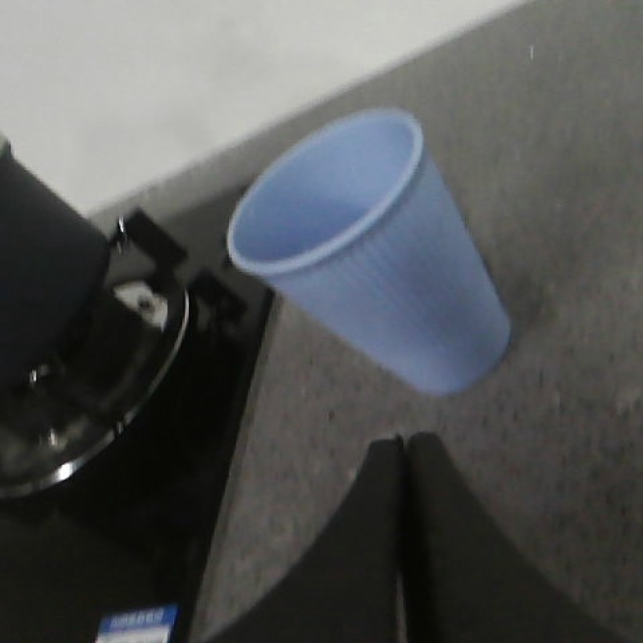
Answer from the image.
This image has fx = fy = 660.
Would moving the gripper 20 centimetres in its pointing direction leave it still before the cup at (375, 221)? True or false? False.
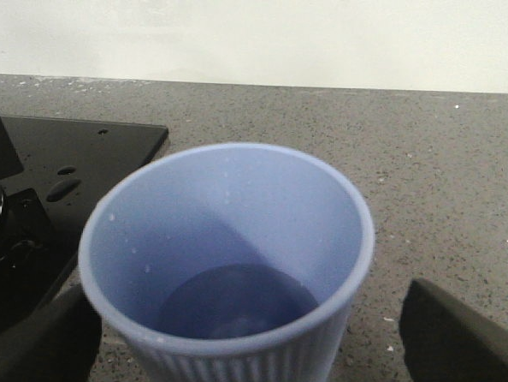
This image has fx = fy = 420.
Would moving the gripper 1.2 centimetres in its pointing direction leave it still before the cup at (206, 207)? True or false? True.
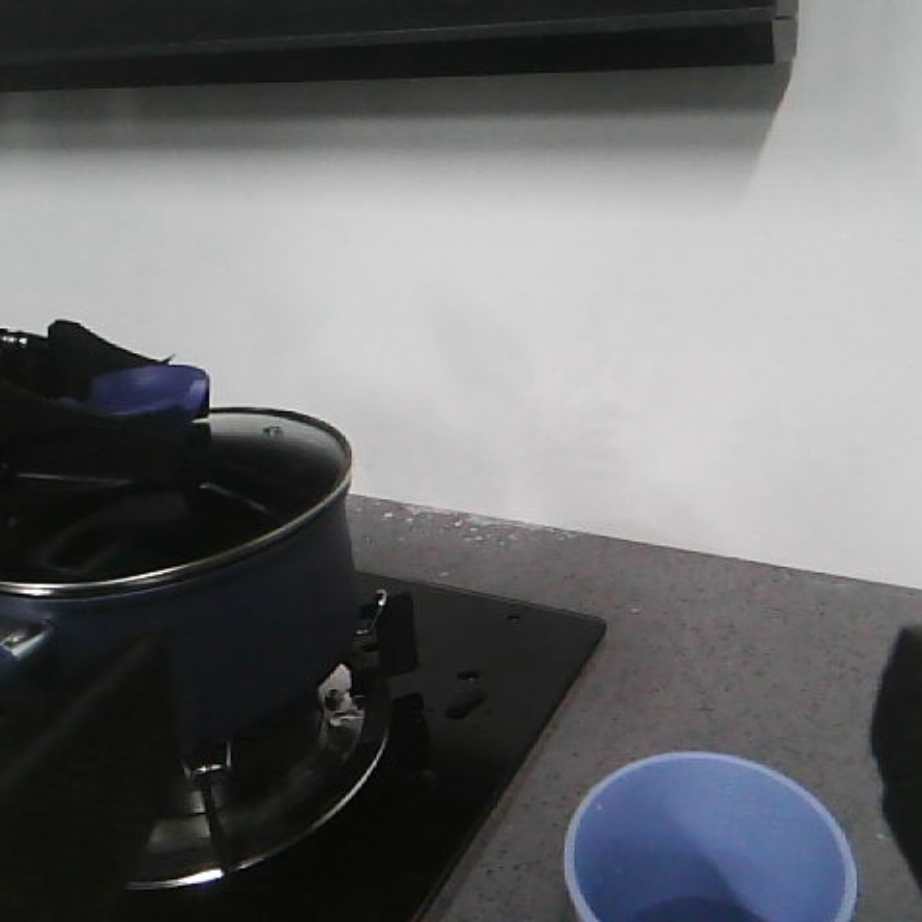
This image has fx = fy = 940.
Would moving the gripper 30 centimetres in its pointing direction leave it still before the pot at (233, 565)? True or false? False.
